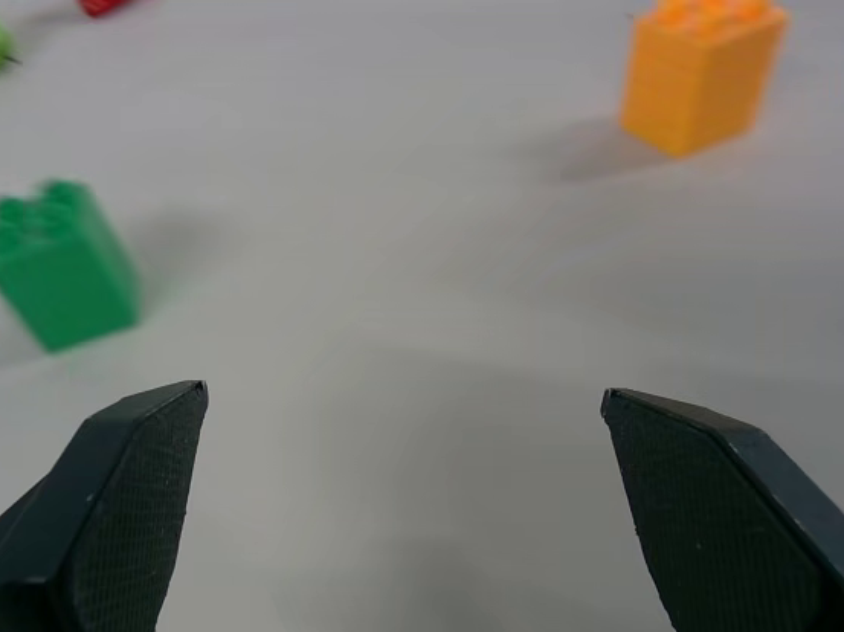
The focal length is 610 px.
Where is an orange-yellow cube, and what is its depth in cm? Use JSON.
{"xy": [701, 69], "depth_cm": 20.7}
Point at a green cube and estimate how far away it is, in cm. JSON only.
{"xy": [57, 264], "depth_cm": 19.2}
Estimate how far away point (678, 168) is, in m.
0.217
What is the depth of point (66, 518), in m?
0.061
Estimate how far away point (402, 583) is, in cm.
12.8
